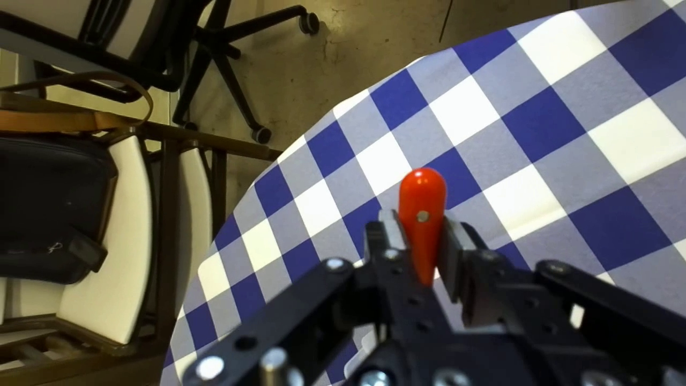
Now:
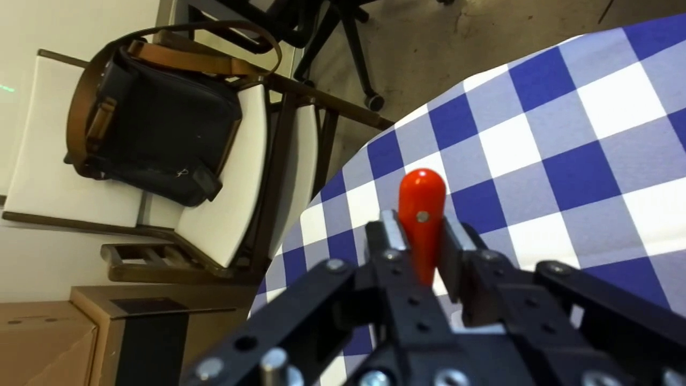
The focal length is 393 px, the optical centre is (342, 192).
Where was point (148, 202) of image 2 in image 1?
[16, 291]
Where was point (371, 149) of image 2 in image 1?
[258, 187]
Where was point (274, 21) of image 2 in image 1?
[139, 67]
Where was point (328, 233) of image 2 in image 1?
[230, 282]
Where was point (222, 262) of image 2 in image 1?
[120, 339]
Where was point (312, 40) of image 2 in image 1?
[186, 81]
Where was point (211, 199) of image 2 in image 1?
[96, 270]
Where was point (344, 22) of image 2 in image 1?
[216, 60]
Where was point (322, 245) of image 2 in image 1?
[226, 297]
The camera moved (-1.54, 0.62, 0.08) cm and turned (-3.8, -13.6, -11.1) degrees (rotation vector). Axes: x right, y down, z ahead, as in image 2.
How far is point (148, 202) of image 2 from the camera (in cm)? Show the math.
Same point in image 1: (16, 291)
Lens distortion: small
Without the rotation = (16, 291) rotated by (3.8, 13.6, 11.1) degrees = (143, 205)
Shift in x = 143 − 148 = -5 px, too small to triangulate
Depth ≈ 121.5 cm
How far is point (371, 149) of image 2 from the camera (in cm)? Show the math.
Same point in image 1: (258, 187)
Lens distortion: small
Without the rotation = (258, 187) rotated by (3.8, 13.6, 11.1) degrees = (357, 154)
Shift in x = 357 − 371 = -14 px
Pixels from centre = 357 − 342 = 15 px
Depth = (focal length × move right − pixels from centre × move ahead) / shift = (393 × (-1.54) − 15 × 0.08) / (-14) = (-605.22 − 1.2) / (-14) = -606.42 / (-14) = 43.3 cm
